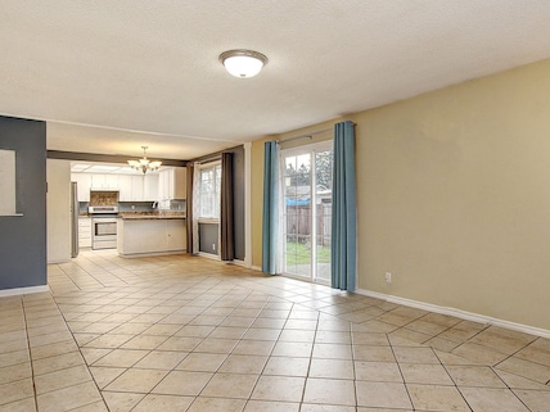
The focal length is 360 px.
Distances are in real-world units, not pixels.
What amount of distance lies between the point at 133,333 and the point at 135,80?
8.12ft

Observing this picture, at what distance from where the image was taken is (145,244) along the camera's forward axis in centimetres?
899

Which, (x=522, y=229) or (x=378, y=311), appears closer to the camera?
(x=522, y=229)

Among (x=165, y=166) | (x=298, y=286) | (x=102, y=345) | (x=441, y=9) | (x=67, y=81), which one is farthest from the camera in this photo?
(x=165, y=166)

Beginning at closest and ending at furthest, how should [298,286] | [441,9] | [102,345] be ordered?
[441,9] < [102,345] < [298,286]

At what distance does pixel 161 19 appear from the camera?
2.56 metres

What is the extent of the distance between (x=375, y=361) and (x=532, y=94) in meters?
2.70

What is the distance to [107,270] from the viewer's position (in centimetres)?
699

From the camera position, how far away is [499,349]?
2744 millimetres

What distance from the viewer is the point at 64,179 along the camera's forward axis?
794 centimetres

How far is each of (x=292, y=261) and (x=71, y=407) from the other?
4.22 metres

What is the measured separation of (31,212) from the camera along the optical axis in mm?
5149

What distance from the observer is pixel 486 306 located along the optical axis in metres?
3.37

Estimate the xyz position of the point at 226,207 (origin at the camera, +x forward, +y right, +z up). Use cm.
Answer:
(743, -97, -4)

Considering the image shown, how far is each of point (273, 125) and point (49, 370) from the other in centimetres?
412

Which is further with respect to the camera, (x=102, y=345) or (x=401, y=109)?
(x=401, y=109)

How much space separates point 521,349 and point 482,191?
1.48 metres

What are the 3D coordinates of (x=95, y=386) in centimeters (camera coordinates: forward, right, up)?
(232, -115, -117)

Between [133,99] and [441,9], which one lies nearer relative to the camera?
[441,9]

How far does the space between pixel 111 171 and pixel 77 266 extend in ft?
13.9

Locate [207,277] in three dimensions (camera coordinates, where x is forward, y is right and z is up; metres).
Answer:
(6.01, -1.12, -1.22)

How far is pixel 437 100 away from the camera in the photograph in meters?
3.83

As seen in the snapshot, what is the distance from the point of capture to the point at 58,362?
273 cm
